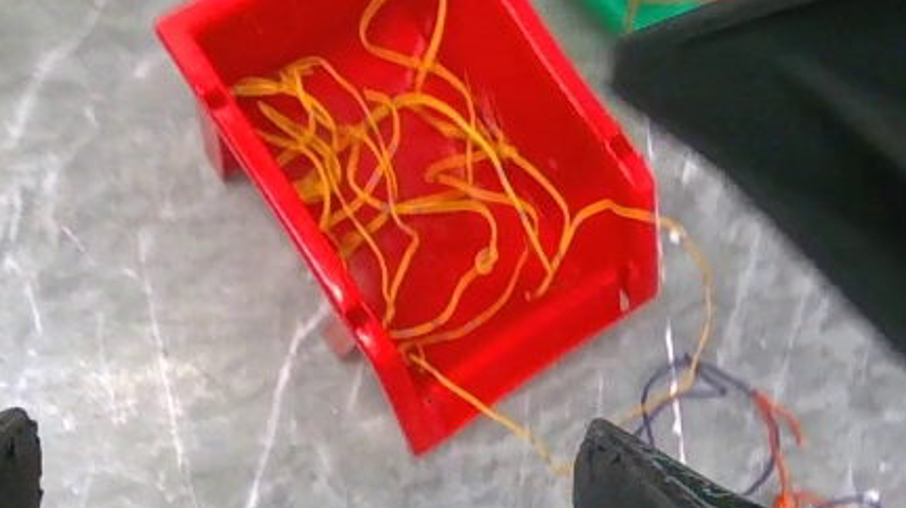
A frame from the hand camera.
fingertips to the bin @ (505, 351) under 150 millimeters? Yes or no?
no
